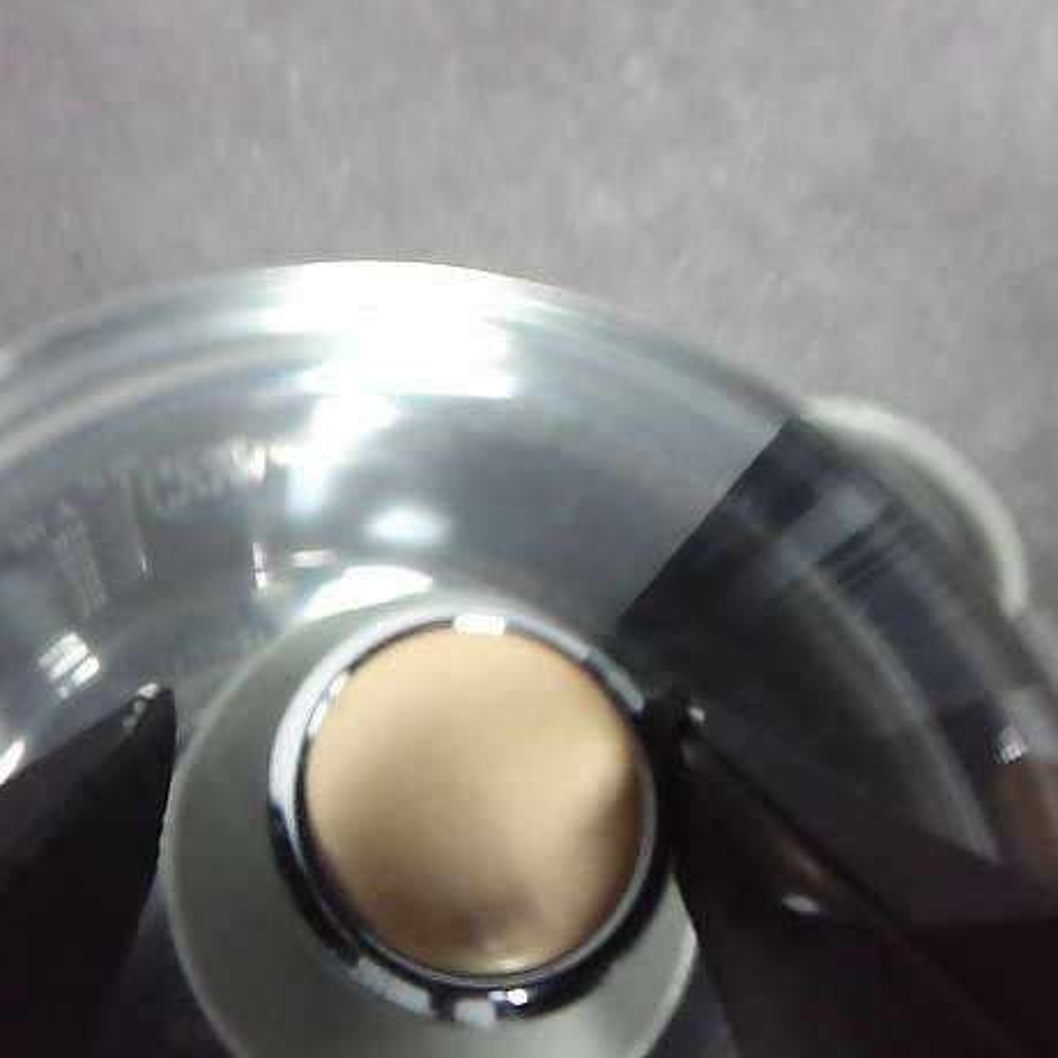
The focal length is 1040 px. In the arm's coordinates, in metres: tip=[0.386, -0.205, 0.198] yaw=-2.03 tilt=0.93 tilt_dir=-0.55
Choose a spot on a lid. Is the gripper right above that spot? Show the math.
Lid: pixel (235, 507)
Where the gripper would land: (412, 718)
Offset right in the image ≈ -0.031 m
Offset up in the image ≈ 0.073 m
Image right, in the arm's axes = (cos(yaw), sin(yaw)) = (cos(-2.03), sin(-2.03)) = (-0.443, -0.896)
Image up, in the arm's axes = (-sin(yaw), cos(yaw)) = (0.896, -0.443)
Move = offset right * image right + offset up * image up = -0.031 * (-0.443, -0.896) + 0.073 * (0.896, -0.443) = (0.079, -0.005) m
New position = tip + move = (0.386, -0.205) + (0.079, -0.005) = (0.465, -0.210) m
Distance to move = sqrt(0.079^2 + (-0.005)^2) = 0.079 m
Lined up (within 0.02 m)? 0.079 >= 0.02, so no
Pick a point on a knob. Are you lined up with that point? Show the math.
Knob: pixel (470, 840)
Where the gripper would land: (412, 718)
Offset right in the image ≈ 0.005 m
Offset up in the image ≈ -0.017 m
Image right, in the arm's axes = (cos(yaw), sin(yaw)) = (cos(-2.03), sin(-2.03)) = (-0.443, -0.896)
Image up, in the arm's axes = (-sin(yaw), cos(yaw)) = (0.896, -0.443)
Move = offset right * image right + offset up * image up = 0.005 * (-0.443, -0.896) + (-0.017) * (0.896, -0.443) = (-0.017, 0.003) m
New position = tip + move = (0.386, -0.205) + (-0.017, 0.003) = (0.369, -0.202) m
Distance to move = sqrt((-0.017)^2 + 0.003^2) = 0.017 m
Lined up (within 0.02 m)? 0.017 < 0.02, so yes
